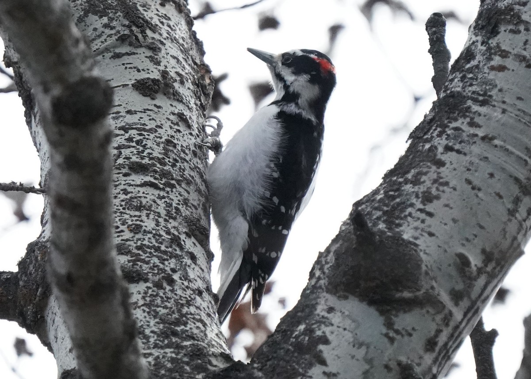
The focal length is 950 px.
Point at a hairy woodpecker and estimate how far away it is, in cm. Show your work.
Pixel: (268, 174)
Opposite edges: (222, 320), (307, 50)
Apparent size = sqrt((307 - 222)^2 + (320 - 50)^2) = 283 px
Physical size ≈ 21.0 cm
Depth = focal length * physical size / apparent size = 950 * 21.0 / 283 = 70.5 cm
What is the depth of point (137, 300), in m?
0.462
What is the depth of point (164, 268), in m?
0.480
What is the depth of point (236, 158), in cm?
69.1
